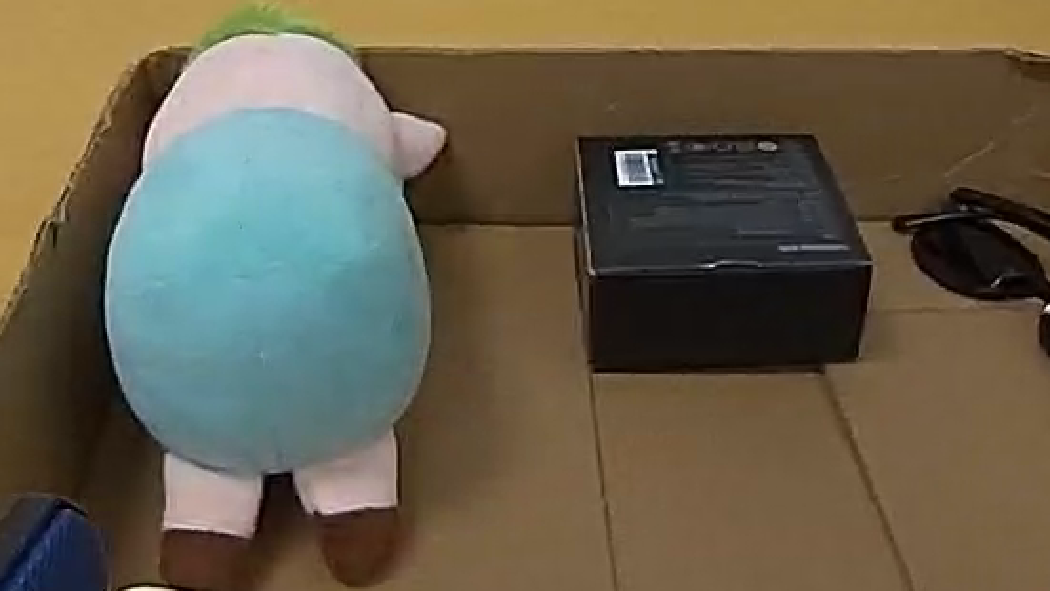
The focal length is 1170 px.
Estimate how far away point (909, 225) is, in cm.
49.8
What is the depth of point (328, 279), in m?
0.296
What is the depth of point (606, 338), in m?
0.402
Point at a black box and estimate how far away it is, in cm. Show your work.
Position in the image: (717, 256)
Opposite edges: (580, 256), (866, 248)
Span in the image = √((866 - 580)² + (256 - 248)²) = 286 px
Actual span ≈ 10.0 cm
Depth = focal length × actual span / span in the image = 1170 × 10.0 / 286 = 40.9 cm
